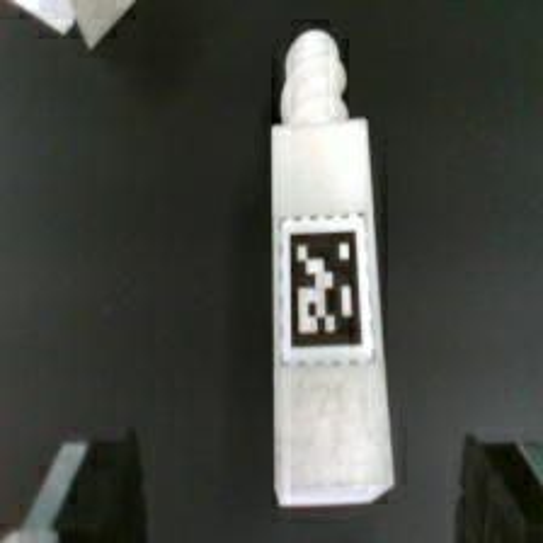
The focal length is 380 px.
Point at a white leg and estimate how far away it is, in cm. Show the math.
Position in the image: (323, 170)
Opposite edges: (272, 269), (376, 268)
Span in pixels = √((376 - 272)² + (269 - 268)²) = 104 px
True span ≈ 2.9 cm
Distance = focal length · true span / span in pixels = 380 · 2.9 / 104 = 10.6 cm
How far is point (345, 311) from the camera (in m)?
0.103
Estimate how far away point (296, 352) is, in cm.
10.1
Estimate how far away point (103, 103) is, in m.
0.163
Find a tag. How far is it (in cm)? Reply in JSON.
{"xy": [326, 287], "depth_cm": 10.5}
